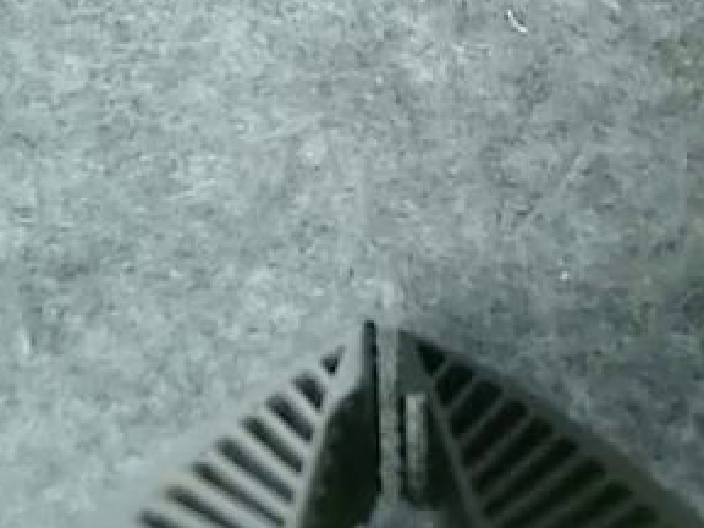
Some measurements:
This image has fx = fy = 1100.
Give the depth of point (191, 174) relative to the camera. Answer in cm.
roughly 16.9 centimetres
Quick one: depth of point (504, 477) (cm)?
roughly 10.6 centimetres
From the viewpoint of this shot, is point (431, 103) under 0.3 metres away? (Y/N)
Y
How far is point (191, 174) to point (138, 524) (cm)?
roughly 7.8 centimetres
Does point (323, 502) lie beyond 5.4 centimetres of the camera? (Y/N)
Y
